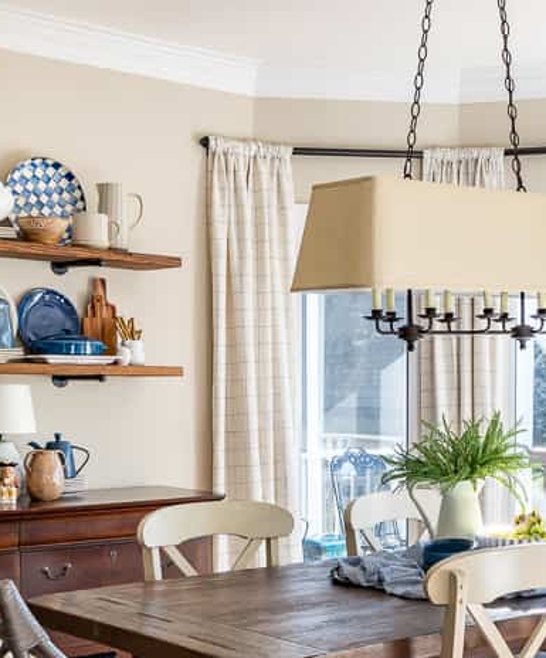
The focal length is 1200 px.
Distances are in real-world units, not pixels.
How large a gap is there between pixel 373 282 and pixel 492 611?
85 centimetres

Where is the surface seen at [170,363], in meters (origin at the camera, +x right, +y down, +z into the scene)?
(-0.45, 0.15, 5.29)

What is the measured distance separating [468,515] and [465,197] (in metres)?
0.96

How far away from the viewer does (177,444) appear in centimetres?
528

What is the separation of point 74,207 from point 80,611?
2.38 m

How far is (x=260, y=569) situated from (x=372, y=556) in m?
0.33

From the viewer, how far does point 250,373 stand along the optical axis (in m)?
5.32

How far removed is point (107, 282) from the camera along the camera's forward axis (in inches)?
201

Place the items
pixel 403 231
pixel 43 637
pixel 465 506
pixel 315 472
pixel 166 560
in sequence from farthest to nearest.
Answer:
1. pixel 315 472
2. pixel 166 560
3. pixel 465 506
4. pixel 403 231
5. pixel 43 637

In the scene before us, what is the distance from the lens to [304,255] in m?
3.08

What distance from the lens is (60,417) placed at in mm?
4919

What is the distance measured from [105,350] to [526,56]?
2.28 metres

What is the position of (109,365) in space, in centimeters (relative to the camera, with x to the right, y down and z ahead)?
(-65, 15, 482)

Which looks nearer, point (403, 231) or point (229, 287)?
point (403, 231)

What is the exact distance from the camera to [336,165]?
18.4 feet

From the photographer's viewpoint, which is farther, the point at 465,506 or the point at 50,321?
the point at 50,321

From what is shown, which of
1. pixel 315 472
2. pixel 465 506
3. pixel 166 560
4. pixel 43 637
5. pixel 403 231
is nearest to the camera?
pixel 43 637

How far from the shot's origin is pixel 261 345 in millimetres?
5374

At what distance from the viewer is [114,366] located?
15.8 ft

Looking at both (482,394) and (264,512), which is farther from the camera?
(482,394)

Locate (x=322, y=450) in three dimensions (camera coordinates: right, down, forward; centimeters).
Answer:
(24, 58, 573)

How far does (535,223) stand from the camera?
3132 millimetres

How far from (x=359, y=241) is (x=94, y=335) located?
90.8 inches
